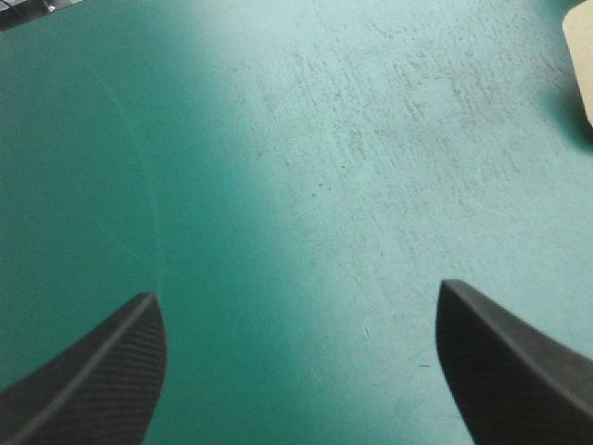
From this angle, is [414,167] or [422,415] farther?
[414,167]

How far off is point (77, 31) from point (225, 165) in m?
0.33

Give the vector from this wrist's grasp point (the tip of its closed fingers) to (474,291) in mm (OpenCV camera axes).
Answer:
(41, -10, -12)

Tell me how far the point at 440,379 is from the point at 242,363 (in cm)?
16.1

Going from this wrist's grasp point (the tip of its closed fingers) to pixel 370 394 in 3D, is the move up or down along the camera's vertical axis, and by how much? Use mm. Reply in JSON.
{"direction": "down", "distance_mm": 122}

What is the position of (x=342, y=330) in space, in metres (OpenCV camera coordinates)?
(0.042, 0.111, 0.390)

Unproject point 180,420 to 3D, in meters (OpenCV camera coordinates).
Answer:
(-0.093, 0.182, 0.381)

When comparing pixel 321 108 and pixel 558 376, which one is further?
pixel 321 108

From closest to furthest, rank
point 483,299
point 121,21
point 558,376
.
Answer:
point 558,376
point 483,299
point 121,21

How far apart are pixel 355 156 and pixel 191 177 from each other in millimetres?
175

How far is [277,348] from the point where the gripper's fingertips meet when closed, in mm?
290

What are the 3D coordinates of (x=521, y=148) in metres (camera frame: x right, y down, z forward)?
(0.216, -0.048, 0.438)

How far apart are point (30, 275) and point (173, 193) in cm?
16.4

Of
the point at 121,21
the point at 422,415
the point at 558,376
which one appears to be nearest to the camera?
the point at 558,376

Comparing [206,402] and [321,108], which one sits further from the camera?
[321,108]

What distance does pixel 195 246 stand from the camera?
452 mm

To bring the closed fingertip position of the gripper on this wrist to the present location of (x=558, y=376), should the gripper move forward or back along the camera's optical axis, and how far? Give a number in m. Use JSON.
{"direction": "back", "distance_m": 0.047}

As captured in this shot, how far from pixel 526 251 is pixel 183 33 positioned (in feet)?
1.56

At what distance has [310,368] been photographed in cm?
38.1

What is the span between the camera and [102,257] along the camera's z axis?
0.46 metres

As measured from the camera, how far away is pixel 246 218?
45.6 centimetres

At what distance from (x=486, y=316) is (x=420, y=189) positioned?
1.161 feet

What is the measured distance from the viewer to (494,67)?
0.49 metres

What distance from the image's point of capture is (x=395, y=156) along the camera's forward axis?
45.9 centimetres

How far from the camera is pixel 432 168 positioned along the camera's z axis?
0.45 m

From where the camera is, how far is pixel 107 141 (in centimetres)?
53.4

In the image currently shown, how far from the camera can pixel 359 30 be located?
1.798 ft
